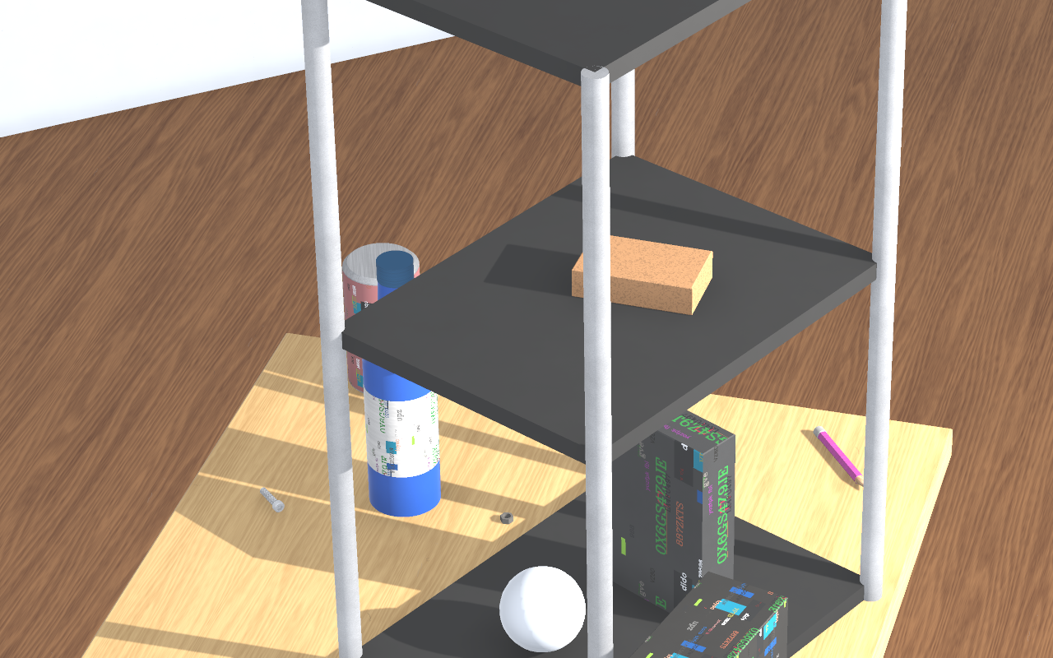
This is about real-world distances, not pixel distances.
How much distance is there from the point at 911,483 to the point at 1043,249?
6.472 ft

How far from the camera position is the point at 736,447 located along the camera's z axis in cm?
310.6

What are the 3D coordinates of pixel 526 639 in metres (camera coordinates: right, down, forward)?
(0.000, 0.239, 2.820)

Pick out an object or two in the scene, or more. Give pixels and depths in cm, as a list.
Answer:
- box (674, 510): 283.1 cm

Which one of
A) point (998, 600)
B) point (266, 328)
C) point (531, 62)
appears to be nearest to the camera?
point (531, 62)

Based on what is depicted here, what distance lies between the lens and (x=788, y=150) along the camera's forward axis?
5.219 m

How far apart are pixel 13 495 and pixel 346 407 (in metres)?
1.888

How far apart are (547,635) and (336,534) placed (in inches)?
7.14

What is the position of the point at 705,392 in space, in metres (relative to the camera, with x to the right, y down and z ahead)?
(0.128, 0.046, 2.629)

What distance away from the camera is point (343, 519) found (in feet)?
9.098

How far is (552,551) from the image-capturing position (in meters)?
2.962

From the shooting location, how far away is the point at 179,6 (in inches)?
208.85

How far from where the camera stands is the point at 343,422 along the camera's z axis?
8.945 ft

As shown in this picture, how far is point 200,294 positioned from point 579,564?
2.047m

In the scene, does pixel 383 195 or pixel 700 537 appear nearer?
pixel 700 537

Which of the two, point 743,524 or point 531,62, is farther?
point 743,524

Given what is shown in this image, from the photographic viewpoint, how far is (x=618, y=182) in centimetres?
286.0

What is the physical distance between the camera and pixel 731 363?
2643 mm
